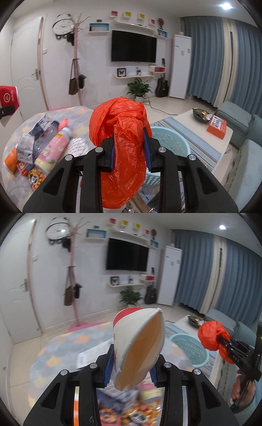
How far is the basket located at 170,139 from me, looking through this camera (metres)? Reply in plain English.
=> From the viewpoint of this photo, the basket located at 170,139 is 0.46 m away.
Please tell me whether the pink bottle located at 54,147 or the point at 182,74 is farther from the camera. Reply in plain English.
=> Depth comparison of the pink bottle located at 54,147 and the point at 182,74: the farther is the point at 182,74.
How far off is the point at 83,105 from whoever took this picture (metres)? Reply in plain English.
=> The camera sees the point at 83,105 at a depth of 1.82 m.
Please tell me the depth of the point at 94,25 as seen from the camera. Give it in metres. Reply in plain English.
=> The photo places the point at 94,25 at a depth of 1.25 m.
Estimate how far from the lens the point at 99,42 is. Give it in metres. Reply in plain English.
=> Looking through the camera, the point at 99,42 is about 1.47 m away.
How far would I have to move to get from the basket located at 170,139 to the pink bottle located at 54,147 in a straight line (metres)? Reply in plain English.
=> Going straight from the basket located at 170,139 to the pink bottle located at 54,147 covers 0.48 m.
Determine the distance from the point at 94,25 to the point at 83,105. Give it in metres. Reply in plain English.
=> The point at 83,105 lies at a distance from the point at 94,25 of about 1.52 m.
